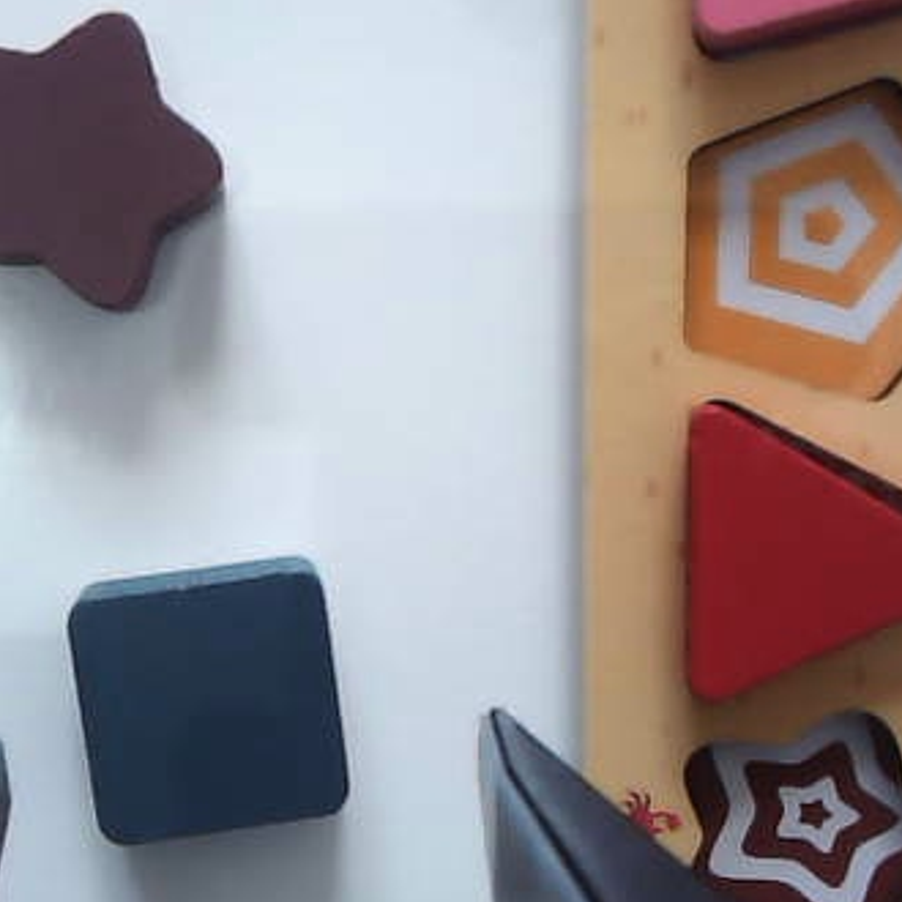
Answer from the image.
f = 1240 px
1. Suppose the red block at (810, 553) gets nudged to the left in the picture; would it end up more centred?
yes
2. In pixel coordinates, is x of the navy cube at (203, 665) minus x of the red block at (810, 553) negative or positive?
negative
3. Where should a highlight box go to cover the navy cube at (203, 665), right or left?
left
